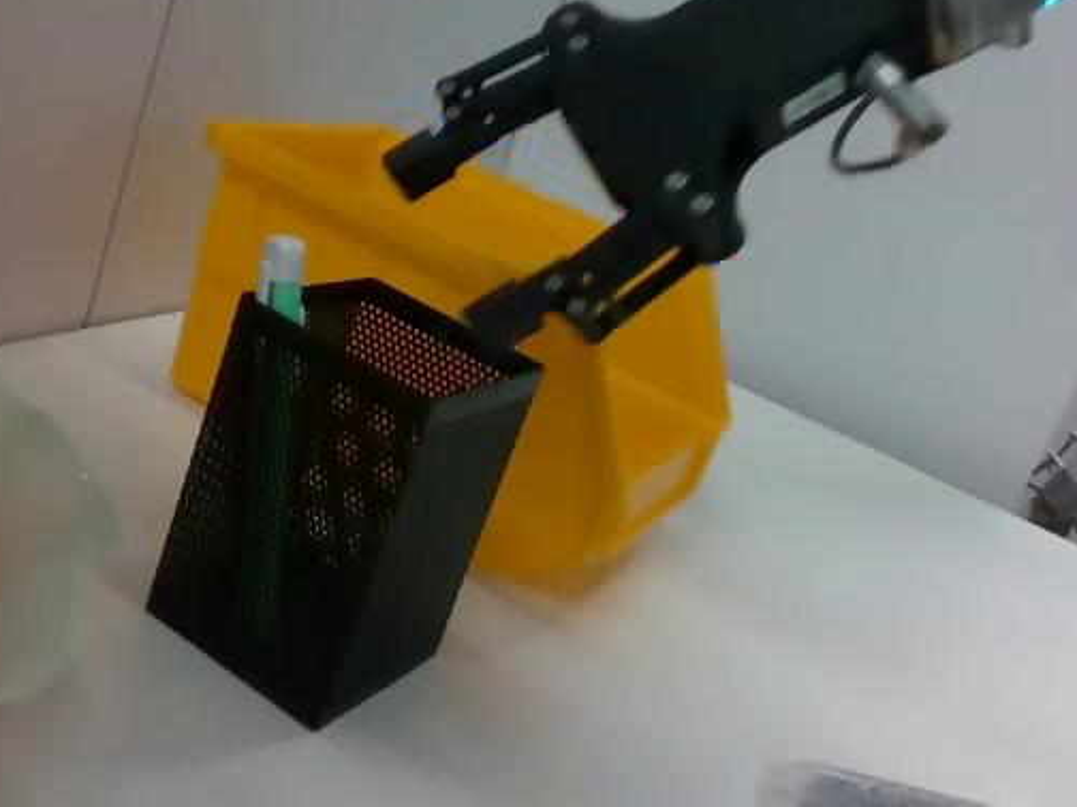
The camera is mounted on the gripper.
<question>The pen holder: how wide in cm?</question>
<answer>9.4 centimetres</answer>
<question>what length is the pen holder
Give it in cm.</question>
<answer>13.2 centimetres</answer>
<question>How distant is the bin at (578,487) from the pen holder at (357,432) in cm?</question>
<answer>13.7 centimetres</answer>
